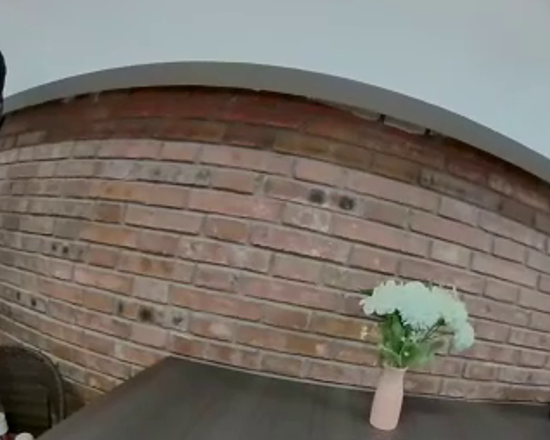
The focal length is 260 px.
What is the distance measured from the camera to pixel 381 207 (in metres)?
0.596

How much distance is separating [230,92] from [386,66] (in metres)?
0.394

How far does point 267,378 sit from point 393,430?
315mm

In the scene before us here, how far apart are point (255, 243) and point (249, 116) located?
12.49 inches

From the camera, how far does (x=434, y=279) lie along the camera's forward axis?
1.746ft

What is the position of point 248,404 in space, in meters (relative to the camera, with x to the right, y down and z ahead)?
(-0.076, 0.333, 0.435)

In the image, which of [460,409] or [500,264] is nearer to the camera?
[460,409]

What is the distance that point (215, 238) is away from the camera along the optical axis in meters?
0.668

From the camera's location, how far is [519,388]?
40.0 centimetres

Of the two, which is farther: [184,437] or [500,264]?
[500,264]

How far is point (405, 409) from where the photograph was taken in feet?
1.341

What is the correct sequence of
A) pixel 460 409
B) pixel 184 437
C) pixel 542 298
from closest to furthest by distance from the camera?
1. pixel 184 437
2. pixel 460 409
3. pixel 542 298

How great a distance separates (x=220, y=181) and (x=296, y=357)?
0.459 m

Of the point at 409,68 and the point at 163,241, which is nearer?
the point at 409,68

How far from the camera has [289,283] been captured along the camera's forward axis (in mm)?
607

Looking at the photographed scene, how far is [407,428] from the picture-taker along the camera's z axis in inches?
13.23

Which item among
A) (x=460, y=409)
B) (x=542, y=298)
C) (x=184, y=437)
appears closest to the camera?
(x=184, y=437)

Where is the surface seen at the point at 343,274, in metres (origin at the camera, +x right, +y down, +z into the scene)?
(0.151, 0.121, 0.584)

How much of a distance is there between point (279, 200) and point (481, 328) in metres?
0.607

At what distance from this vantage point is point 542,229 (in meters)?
0.487

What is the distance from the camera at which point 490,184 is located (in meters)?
0.548

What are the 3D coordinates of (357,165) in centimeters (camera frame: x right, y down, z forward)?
(18.6, -13.7, 62.9)

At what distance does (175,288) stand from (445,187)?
709 mm
